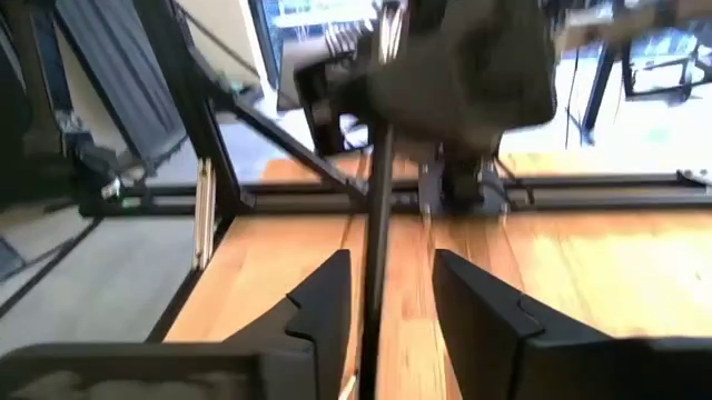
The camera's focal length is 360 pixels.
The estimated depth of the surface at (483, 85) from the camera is 13.3cm.
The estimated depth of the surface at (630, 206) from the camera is 50.1cm.
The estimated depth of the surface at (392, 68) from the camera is 10.6cm.
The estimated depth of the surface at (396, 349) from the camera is 37.3cm.
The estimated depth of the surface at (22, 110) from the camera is 51.8cm.
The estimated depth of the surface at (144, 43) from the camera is 260.8cm.
